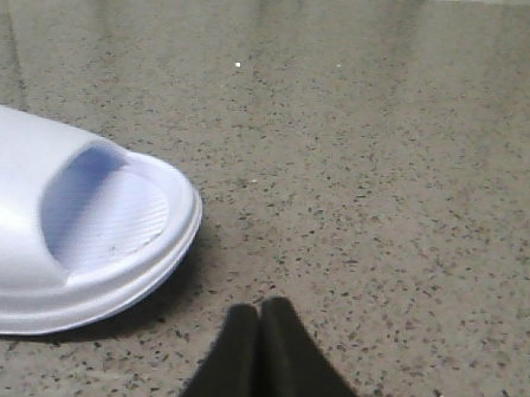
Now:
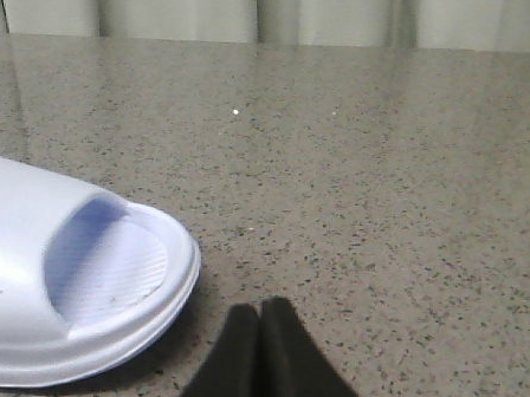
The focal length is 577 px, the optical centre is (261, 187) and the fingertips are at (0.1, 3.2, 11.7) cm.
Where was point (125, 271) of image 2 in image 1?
[125, 220]
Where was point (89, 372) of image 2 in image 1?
[88, 319]
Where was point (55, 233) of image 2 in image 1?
[51, 181]
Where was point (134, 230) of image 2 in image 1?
[133, 180]
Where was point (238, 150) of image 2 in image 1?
[240, 103]
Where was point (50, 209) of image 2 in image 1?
[46, 157]
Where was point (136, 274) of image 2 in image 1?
[136, 223]
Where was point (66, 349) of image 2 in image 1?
[65, 296]
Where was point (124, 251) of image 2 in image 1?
[124, 200]
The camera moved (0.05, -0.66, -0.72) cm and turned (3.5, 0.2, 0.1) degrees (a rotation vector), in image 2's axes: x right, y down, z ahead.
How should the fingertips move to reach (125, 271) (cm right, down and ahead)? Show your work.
In image 1: (125, 220)
Lens distortion: small
Corrected for the turn = (125, 220) rotated by (-3.5, -0.2, -0.1) degrees = (122, 256)
Disparity in y = 256 − 271 = -15 px
Pixels from centre = 256 − 187 = 69 px
Depth = (focal length × move down − pixels from centre × move ahead) ÷ disparity = (577 × (-0.66) − 69 × (-0.72)) ÷ (-15) = (-380.82 − (-49.68)) ÷ (-15) = -331.14 ÷ (-15) = 22.1 cm
Right of the camera = (x − centre x) × depth ÷ focal length = (125 − 261) × 22.1 ÷ 577 = -5.2 cm
Down from the camera = (y − centre y) × depth ÷ focal length = (271 − 187) × 22.1 ÷ 577 = 3.2 cm
From the fingertips = (right, down, depth) − fingertips = (-5.2, 3.2, 22.1) − (0.1, 3.2, 11.7) = (-5.3, 0.0, 10.4) cm
If I closed now, would that point be between the fingertips? no
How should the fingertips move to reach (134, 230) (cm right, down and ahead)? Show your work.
In image 1: (133, 180)
Lens distortion: small
Corrected for the turn = (133, 180) rotated by (-3.5, -0.2, -0.1) degrees = (131, 216)
Disparity in y = 216 − 230 = -14 px
Pixels from centre = 216 − 187 = 29 px
Depth = (focal length × move down − pixels from centre × move ahead) ÷ disparity = (577 × (-0.66) − 29 × (-0.72)) ÷ (-14) = (-380.82 − (-20.88)) ÷ (-14) = -359.94 ÷ (-14) = 25.7 cm
Right of the camera = (x − centre x) × depth ÷ focal length = (134 − 261) × 25.7 ÷ 577 = -5.7 cm
Down from the camera = (y − centre y) × depth ÷ focal length = (230 − 187) × 25.7 ÷ 577 = 1.9 cm
From the fingertips = (right, down, depth) − fingertips = (-5.7, 1.9, 25.7) − (0.1, 3.2, 11.7) = (-5.8, -1.3, 14.0) cm
If I closed now, would that point be between the fingertips? no
